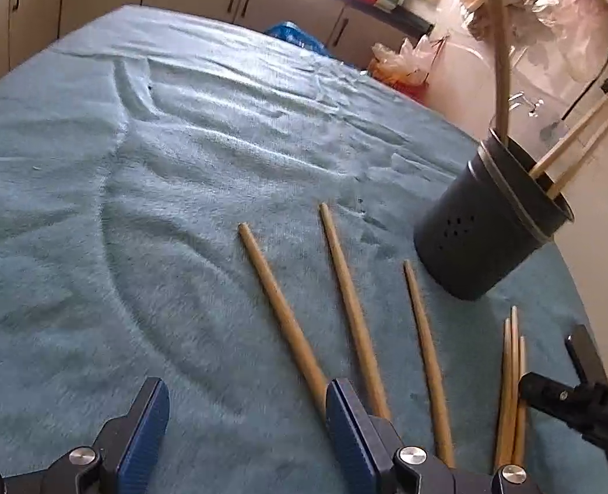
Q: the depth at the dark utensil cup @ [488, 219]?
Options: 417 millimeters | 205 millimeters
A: 205 millimeters
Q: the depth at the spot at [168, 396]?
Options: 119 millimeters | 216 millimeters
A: 119 millimeters
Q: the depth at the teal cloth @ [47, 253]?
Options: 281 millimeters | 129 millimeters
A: 129 millimeters
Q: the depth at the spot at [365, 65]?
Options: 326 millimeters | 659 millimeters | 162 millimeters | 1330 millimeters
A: 1330 millimeters
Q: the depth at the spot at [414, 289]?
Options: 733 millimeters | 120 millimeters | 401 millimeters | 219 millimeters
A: 219 millimeters
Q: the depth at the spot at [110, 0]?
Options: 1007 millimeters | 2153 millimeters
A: 1007 millimeters
